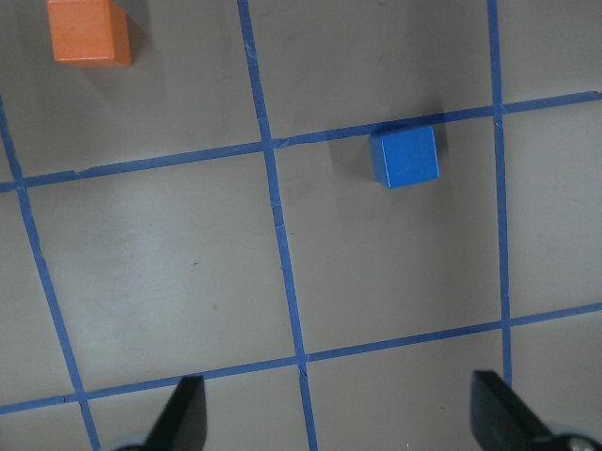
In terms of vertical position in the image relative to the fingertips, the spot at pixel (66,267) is further up.
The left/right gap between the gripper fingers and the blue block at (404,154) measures 8cm to the right.
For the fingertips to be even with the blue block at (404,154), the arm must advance 25cm.
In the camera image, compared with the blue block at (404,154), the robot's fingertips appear lower.
